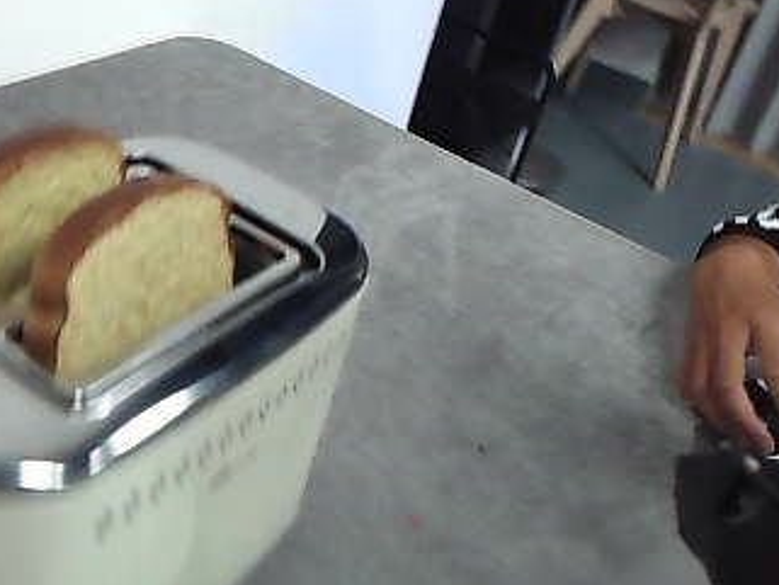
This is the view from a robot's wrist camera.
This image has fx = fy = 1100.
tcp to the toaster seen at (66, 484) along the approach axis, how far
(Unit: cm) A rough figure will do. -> 20 centimeters
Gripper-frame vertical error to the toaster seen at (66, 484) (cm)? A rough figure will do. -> 13 centimeters down
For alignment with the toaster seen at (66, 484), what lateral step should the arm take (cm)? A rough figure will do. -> 8 centimeters left
